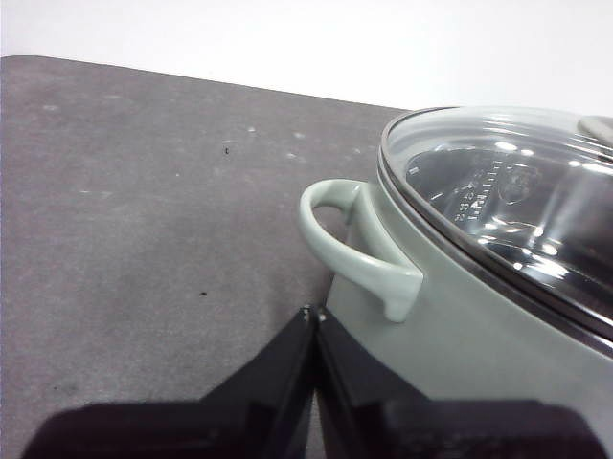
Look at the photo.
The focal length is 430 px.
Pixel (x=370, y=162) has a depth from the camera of 21.9 inches.
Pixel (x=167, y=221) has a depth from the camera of 14.5 inches.
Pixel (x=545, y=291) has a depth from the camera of 5.5 inches.
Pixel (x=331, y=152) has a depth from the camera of 22.0 inches.
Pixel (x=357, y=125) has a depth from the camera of 26.1 inches.
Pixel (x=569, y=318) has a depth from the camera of 5.5 inches.
